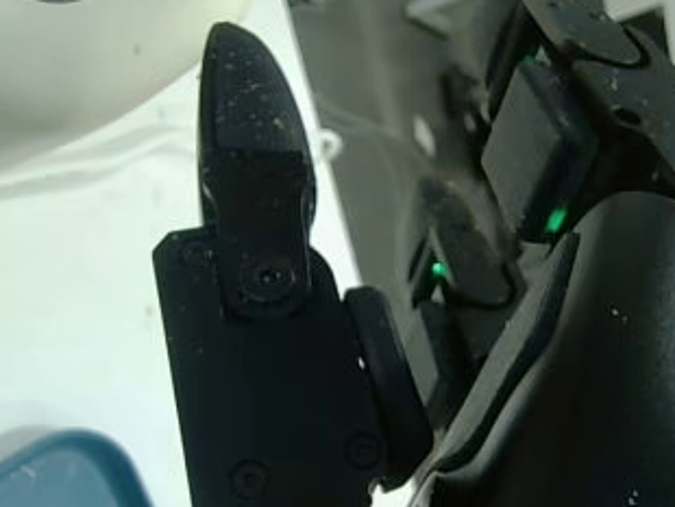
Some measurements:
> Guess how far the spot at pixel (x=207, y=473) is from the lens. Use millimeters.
The depth is 71 millimeters.
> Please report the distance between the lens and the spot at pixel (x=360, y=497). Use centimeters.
About 7.0 centimeters from the camera.
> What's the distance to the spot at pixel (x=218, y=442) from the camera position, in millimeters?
72 millimeters or so.
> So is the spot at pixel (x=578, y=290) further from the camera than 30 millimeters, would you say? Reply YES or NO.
YES
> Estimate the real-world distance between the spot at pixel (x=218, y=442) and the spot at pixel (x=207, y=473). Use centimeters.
About 0.3 centimeters.
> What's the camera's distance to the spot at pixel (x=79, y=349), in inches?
Estimated at 11.8 inches.
